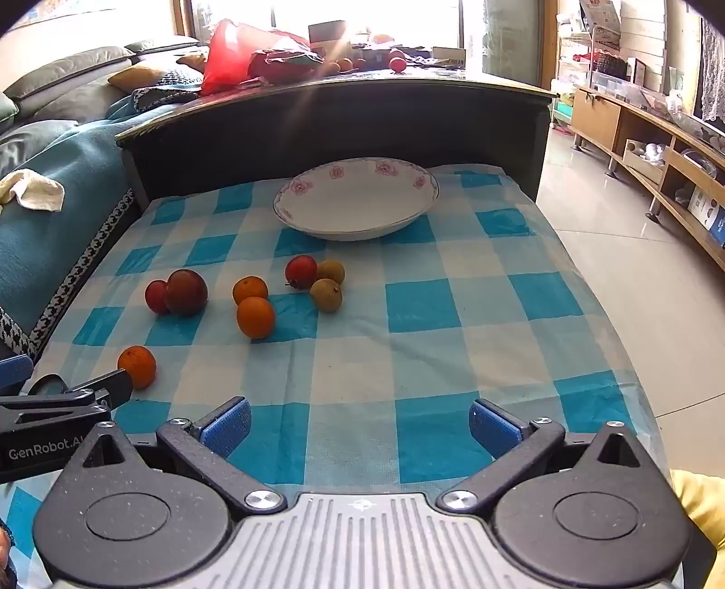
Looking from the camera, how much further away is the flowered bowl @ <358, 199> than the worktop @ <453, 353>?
14.8 centimetres.
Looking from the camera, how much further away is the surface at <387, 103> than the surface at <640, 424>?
19.0 centimetres.
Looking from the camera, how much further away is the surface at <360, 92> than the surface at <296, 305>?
6.1 centimetres.
